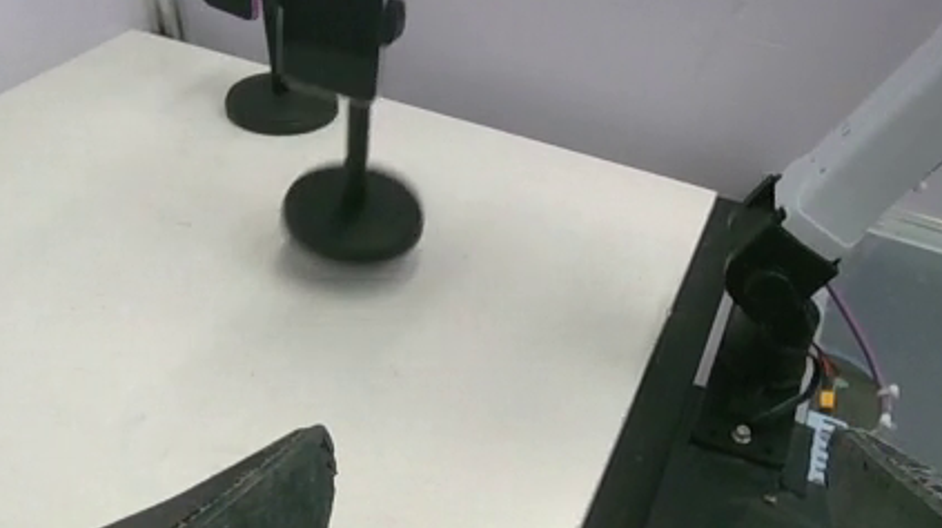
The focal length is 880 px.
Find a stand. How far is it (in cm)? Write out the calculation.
Position in the image: (352, 214)
Edge pixels: (285, 223), (383, 174)
Size in the image = sqrt((383 - 285)^2 + (223 - 174)^2) = 110 px
Real size ≈ 9.5 cm
Distance = focal length * real size / size in the image = 880 * 9.5 / 110 = 76.0 cm
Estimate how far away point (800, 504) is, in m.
0.60
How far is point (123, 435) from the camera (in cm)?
56.5
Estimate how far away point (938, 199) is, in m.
0.88
